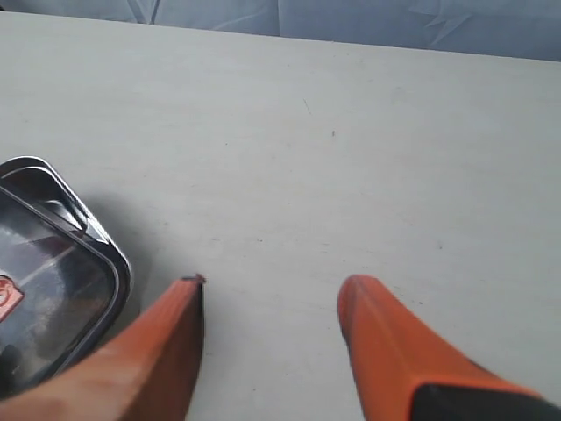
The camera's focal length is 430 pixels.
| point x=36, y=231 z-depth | 16.1 inches |
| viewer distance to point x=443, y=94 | 22.0 inches |
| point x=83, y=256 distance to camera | 15.6 inches |
